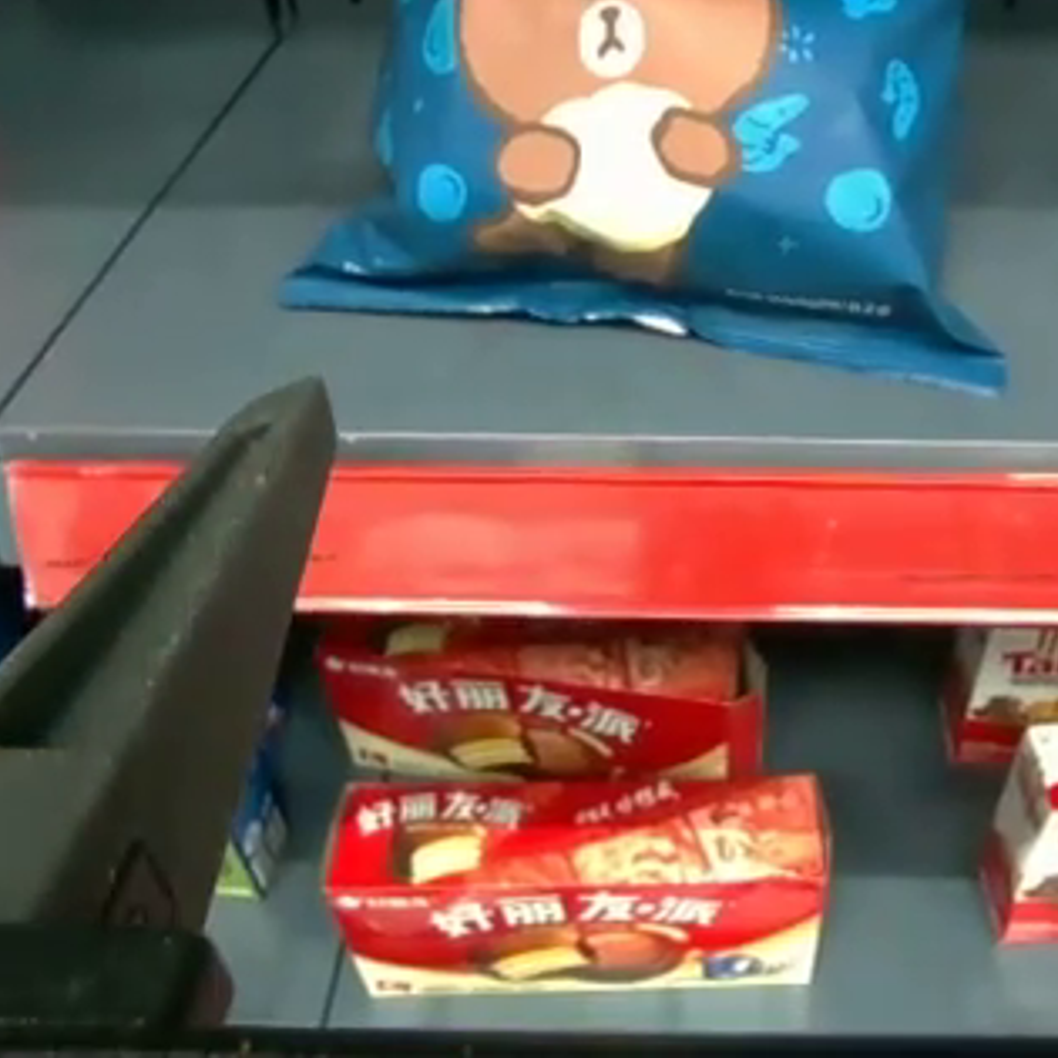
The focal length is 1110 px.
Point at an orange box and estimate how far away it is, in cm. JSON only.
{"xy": [559, 885], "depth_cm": 50.5}
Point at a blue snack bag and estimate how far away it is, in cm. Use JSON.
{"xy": [670, 72], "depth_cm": 28.7}
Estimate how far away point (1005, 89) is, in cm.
45.6
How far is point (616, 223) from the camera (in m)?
0.298
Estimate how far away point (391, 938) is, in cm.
52.6
